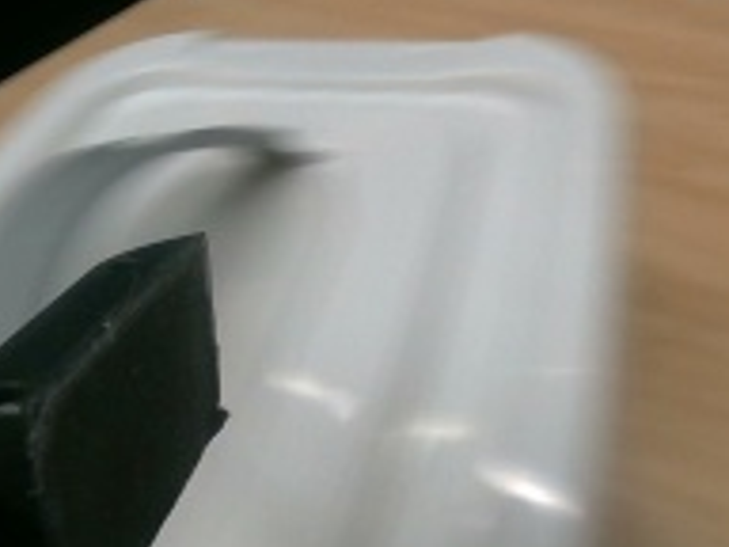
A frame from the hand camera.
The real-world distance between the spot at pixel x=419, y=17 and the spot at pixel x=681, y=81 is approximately 17.7 centimetres.
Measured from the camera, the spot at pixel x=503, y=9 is 51.0 centimetres away.
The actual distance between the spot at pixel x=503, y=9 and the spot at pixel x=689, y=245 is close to 23.4 centimetres.
